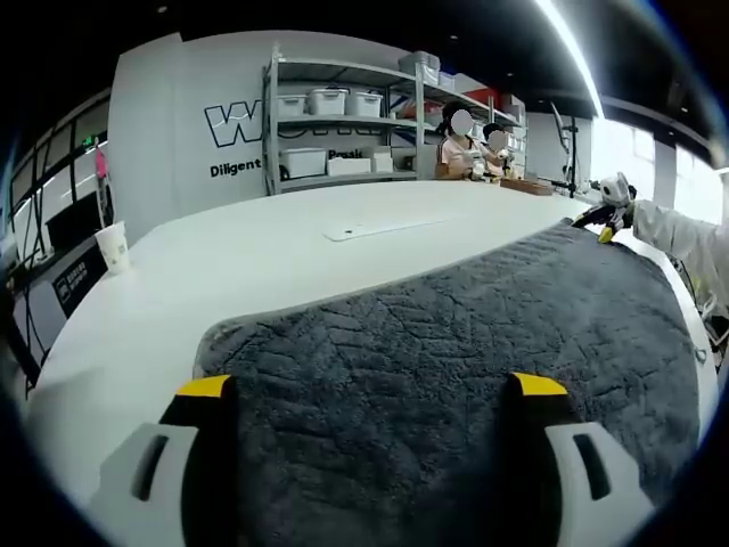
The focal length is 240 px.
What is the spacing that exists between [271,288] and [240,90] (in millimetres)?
2631

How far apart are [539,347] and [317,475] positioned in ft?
0.486

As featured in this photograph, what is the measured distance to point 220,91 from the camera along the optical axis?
5.004ft

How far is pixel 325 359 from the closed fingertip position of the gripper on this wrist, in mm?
23

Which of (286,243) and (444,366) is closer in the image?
(444,366)

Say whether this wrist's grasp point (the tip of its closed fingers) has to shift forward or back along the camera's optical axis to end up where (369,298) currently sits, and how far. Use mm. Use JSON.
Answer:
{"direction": "forward", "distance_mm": 63}

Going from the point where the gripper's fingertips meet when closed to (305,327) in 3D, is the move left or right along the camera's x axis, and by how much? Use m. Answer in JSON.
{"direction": "left", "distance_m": 0.040}

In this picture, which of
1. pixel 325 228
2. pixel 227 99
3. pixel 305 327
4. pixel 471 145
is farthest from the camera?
pixel 227 99

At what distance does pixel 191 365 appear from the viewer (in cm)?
11.7

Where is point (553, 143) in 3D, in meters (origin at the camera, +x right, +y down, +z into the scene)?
(4.313, -3.042, 3.762)

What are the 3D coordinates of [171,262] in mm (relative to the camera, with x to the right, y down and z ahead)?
(-300, -16, 275)

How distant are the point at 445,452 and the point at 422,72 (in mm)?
2993

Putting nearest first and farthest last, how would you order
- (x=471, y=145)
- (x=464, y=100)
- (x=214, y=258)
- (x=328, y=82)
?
(x=214, y=258), (x=471, y=145), (x=328, y=82), (x=464, y=100)

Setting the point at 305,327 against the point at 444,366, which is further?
the point at 305,327

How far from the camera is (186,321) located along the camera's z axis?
15.7 cm

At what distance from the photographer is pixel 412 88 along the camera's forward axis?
228.6 centimetres

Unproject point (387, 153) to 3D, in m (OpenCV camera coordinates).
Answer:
(0.215, -1.353, 2.484)

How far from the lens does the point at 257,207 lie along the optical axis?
1.935 feet

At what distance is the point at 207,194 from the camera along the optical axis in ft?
6.299

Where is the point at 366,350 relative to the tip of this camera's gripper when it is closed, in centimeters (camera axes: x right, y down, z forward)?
(0.1, -0.5, 1.1)

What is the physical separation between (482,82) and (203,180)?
5022 mm

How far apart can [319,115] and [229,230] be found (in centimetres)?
178.0

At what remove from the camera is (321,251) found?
0.933 ft

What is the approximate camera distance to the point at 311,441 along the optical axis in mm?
82

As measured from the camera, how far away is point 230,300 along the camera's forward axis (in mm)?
188

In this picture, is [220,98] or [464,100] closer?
[220,98]

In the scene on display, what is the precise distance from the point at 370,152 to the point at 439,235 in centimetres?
251.4
